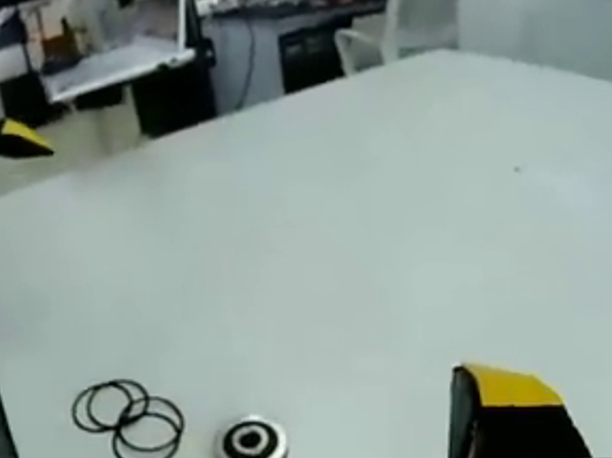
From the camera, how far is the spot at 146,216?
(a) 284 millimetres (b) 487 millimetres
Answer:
(b)
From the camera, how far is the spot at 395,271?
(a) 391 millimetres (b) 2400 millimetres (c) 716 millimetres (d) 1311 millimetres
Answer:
(a)
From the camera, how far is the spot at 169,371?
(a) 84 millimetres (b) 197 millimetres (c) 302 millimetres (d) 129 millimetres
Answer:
(c)
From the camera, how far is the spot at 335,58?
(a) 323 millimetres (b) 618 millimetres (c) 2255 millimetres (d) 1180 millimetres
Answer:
(c)
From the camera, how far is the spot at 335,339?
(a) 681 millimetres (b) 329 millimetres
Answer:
(b)
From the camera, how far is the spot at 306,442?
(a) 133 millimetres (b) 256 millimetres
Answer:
(b)
